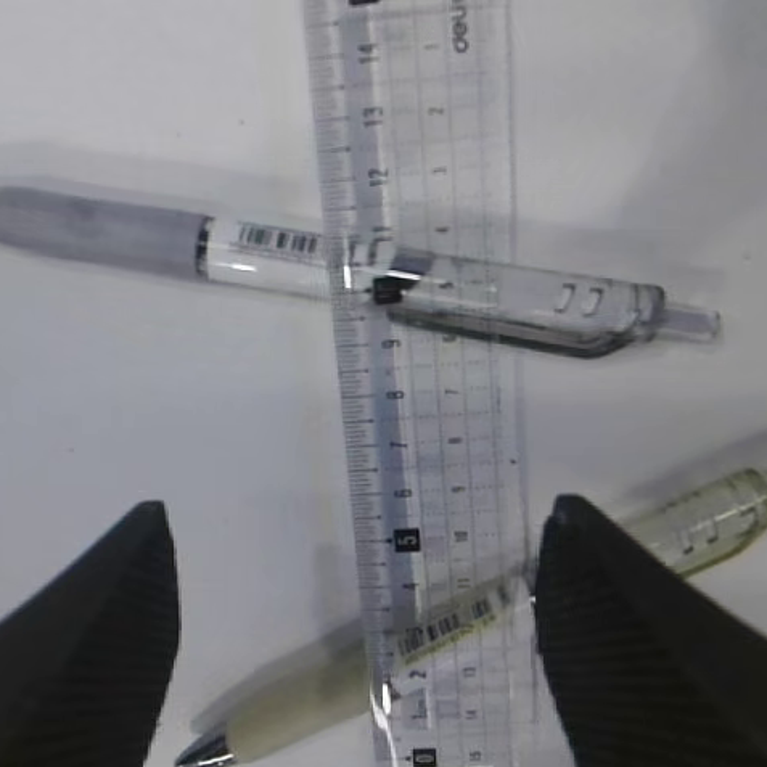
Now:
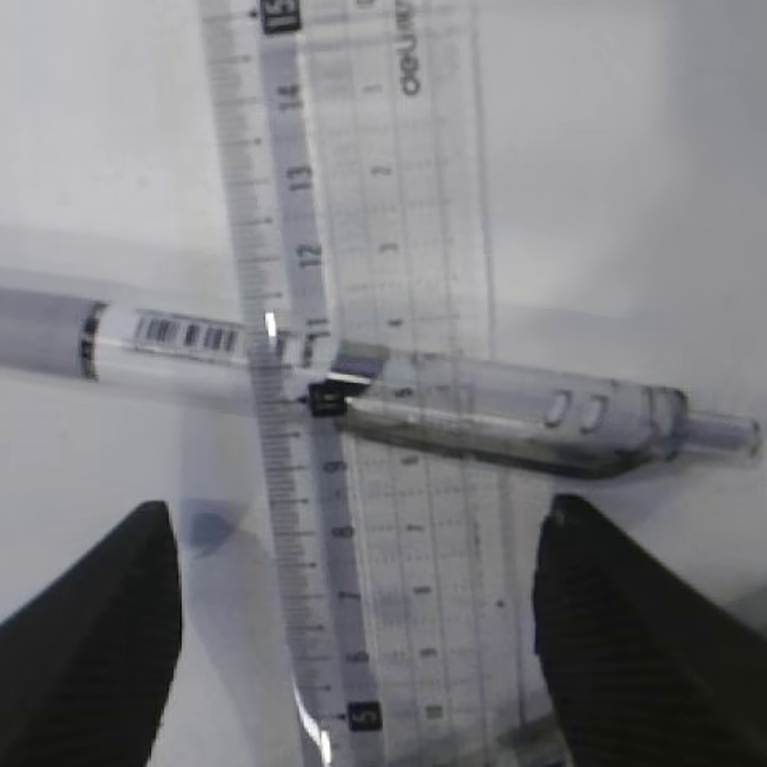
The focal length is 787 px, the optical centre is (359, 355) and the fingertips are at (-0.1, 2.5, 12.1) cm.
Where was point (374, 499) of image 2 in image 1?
[420, 369]
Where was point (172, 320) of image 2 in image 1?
[266, 229]
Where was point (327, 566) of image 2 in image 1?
[381, 422]
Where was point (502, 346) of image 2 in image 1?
[522, 252]
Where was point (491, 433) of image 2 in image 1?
[512, 318]
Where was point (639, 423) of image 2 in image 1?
[626, 310]
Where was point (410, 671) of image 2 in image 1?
[443, 507]
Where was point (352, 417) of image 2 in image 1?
[406, 305]
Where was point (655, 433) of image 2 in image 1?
[638, 318]
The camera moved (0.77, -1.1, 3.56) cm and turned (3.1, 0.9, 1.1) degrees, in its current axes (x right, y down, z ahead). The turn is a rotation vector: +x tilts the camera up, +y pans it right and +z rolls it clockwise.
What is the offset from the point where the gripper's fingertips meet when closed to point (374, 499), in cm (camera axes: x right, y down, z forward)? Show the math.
Match in image 1: (420, 369)
Lens distortion: small
With the camera's turn undone = (420, 369) rotated by (-3.1, -0.9, -1.1) degrees = (408, 411)
Disparity in y = 411 - 499 = -88 px
Pixels from centre = 411 - 355 = 56 px
Depth = (focal length × move down - pixels from centre × move ahead) / disparity = (787 × (-1.1) - 56 × 3.56) / (-88) = (-865.7 - 199.36) / (-88) = -1065.06 / (-88) = 12.1 cm
Right of the camera = (x - centre x) × depth / focal length = (374 - 359) × 12.1 / 787 = 0.2 cm
Down from the camera = (y - centre y) × depth / focal length = (499 - 355) × 12.1 / 787 = 2.2 cm
Offset = (right, down, depth) - fingertips = (0.2, 2.2, 12.1) - (-0.1, 2.5, 12.1) = (0.3, -0.3, 0.0) cm
Between the fingers? yes
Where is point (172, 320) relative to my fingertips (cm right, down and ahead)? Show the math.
Match in image 1: (266, 229)
Lens distortion: small
With the camera's turn undone = (266, 229) rotated by (-3.1, -0.9, -1.1) degrees = (252, 274)
Disparity in x = 252 - 172 = 80 px
Pixels from centre = 252 - 359 = -107 px
Depth = (focal length × move right - pixels from centre × move ahead) / disparity = (787 × 0.77 - (-107) × 3.56) / 80 = (605.99 - (-380.92)) / 80 = 986.91 / 80 = 12.3 cm
Right of the camera = (x - centre x) × depth / focal length = (172 - 359) × 12.3 / 787 = -2.9 cm
Down from the camera = (y - centre y) × depth / focal length = (320 - 355) × 12.3 / 787 = -0.5 cm
Offset = (right, down, depth) - fingertips = (-2.9, -0.5, 12.3) - (-0.1, 2.5, 12.1) = (-2.8, -3.0, 0.2) cm
Between the fingers? no
